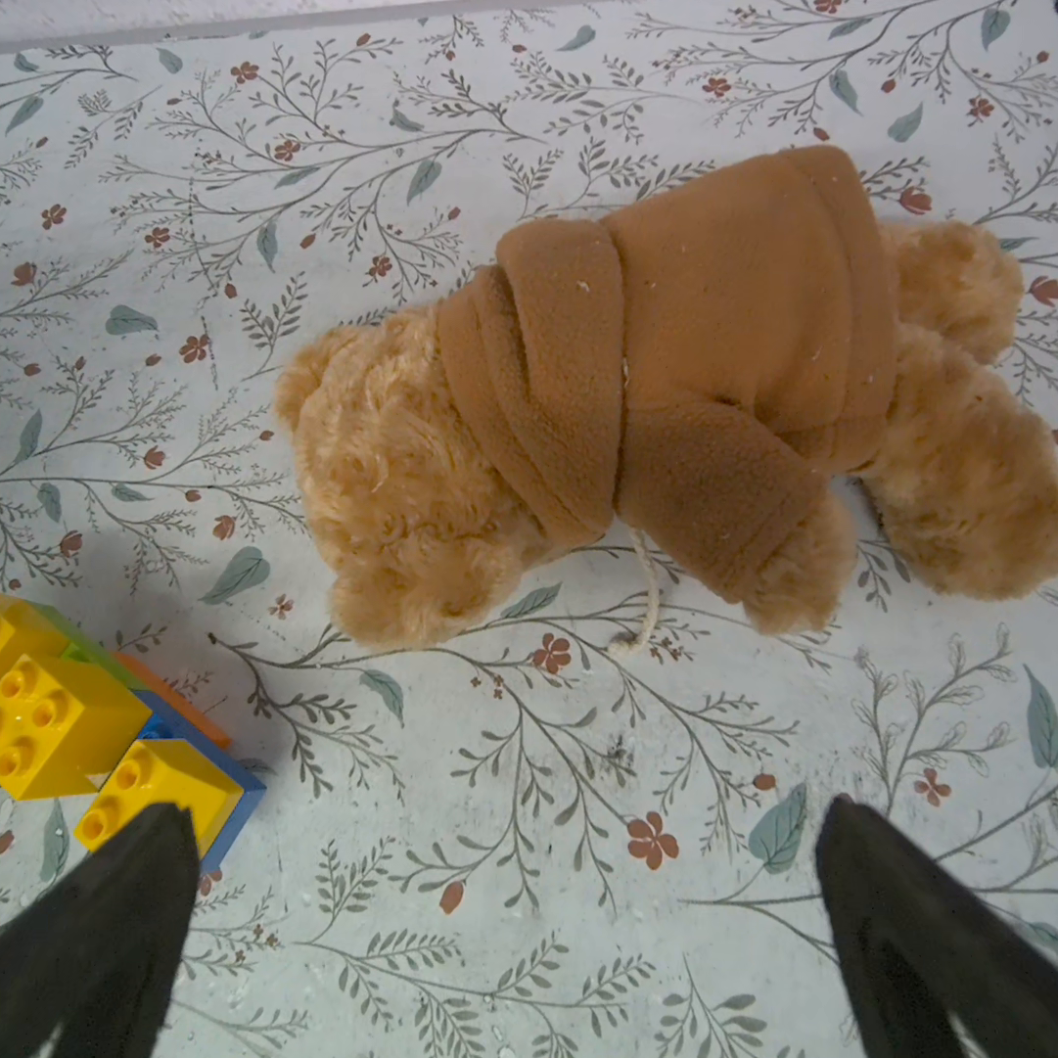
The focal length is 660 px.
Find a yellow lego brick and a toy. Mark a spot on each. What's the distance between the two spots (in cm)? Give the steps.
Yellow lego brick: pixel (12, 632), depth: about 24.0 cm
Toy: pixel (690, 354), depth: about 20.8 cm
Difference in the image plane: about 25.5 cm
Depth difference = 24.0 - 20.8 = 3.2 cm
Distance = sqrt(difference in the image plane^2 + depth difference^2) = sqrt(25.5^2 + 3.2^2) = 25.7 cm
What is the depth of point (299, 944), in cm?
25.6
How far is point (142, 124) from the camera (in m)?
0.425
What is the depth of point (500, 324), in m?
0.221
